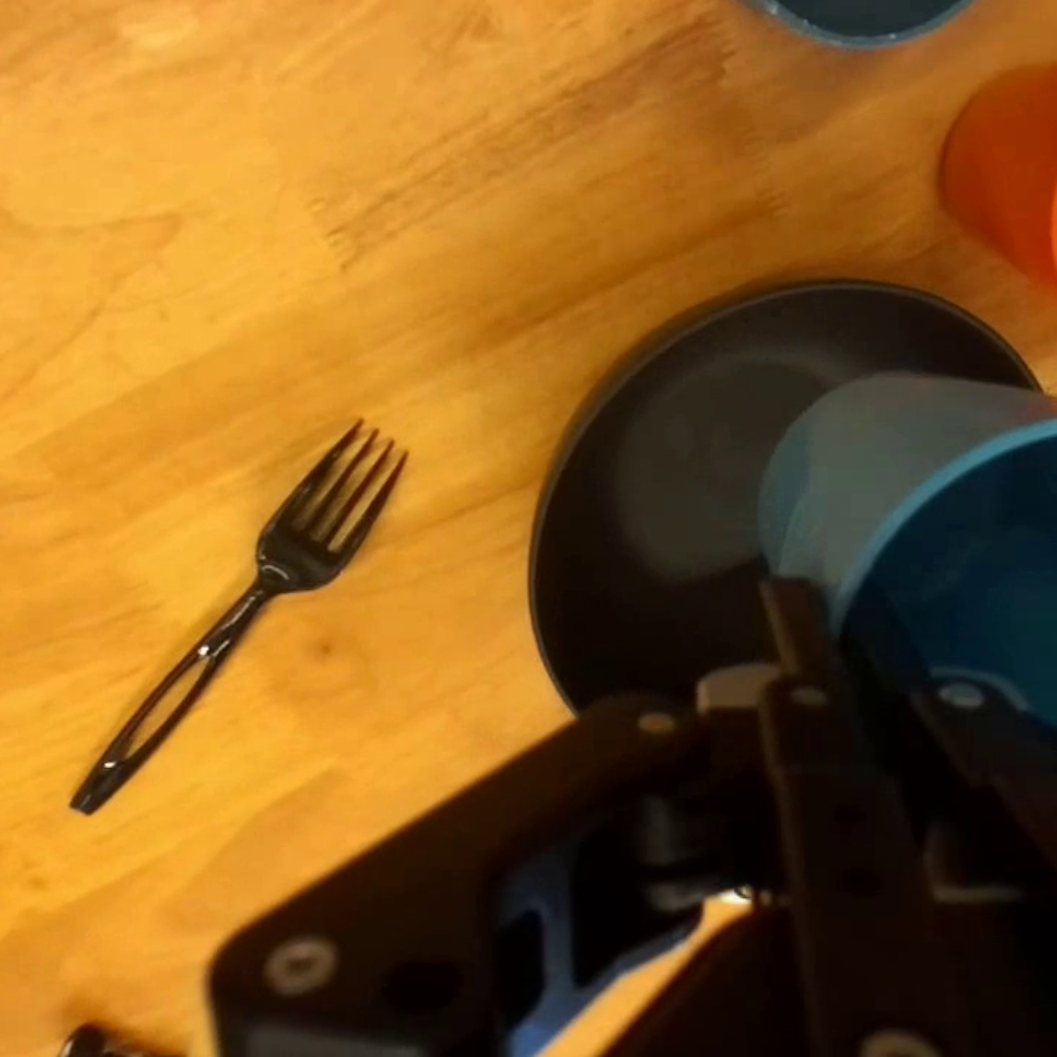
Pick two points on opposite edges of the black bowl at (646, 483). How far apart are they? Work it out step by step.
True size ≈ 15.3 cm
Edges: (541, 659), (915, 289)
Size in the image = √((915 − 541)² + (659 − 289)²) = 526 px
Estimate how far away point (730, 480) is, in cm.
37.8
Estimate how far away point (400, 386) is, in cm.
34.9
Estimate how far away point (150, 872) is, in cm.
41.0
